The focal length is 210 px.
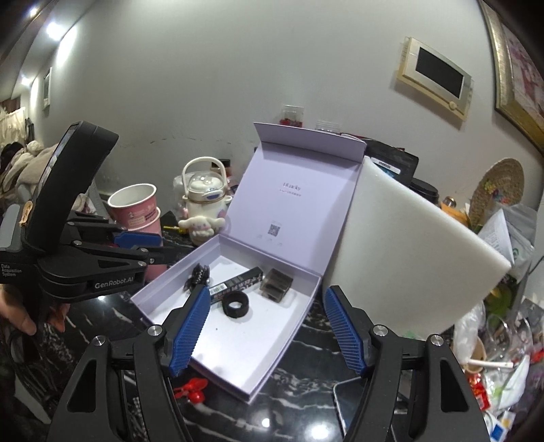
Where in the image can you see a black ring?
(235, 305)

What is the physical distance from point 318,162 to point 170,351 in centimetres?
38.8

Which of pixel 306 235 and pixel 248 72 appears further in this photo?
pixel 248 72

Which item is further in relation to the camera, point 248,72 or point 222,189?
point 248,72

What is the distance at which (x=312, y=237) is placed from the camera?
354 millimetres

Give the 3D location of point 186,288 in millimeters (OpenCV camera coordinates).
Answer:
(-146, 100, 344)

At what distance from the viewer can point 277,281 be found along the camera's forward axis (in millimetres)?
352

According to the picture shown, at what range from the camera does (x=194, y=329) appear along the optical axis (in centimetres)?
8.9

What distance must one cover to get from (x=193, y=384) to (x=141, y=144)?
84.6cm

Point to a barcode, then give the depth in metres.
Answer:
(218, 289), 0.333 metres

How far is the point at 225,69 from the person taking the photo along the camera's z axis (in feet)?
1.54

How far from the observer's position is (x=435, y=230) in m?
0.16

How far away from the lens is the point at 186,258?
35.4 centimetres

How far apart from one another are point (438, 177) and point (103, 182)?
148.6 cm

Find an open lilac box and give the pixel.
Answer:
(299, 316)

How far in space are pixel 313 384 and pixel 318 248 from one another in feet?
0.72

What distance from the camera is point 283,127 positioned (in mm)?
366

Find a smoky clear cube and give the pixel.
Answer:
(276, 279)

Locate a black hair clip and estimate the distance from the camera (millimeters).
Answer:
(199, 274), 358 millimeters

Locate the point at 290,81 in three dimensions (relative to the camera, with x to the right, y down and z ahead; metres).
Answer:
(0.060, -0.400, 0.449)

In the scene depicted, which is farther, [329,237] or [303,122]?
[303,122]

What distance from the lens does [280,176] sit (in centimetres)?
39.9
